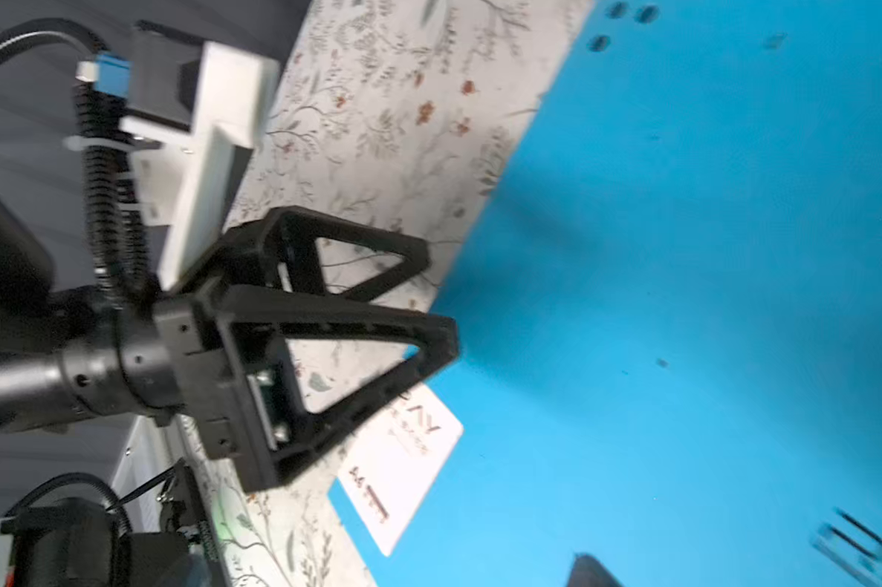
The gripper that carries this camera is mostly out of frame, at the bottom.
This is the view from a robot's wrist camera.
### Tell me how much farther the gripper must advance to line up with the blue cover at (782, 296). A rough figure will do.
9 cm.

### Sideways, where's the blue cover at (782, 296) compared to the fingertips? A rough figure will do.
Right: 13 cm.

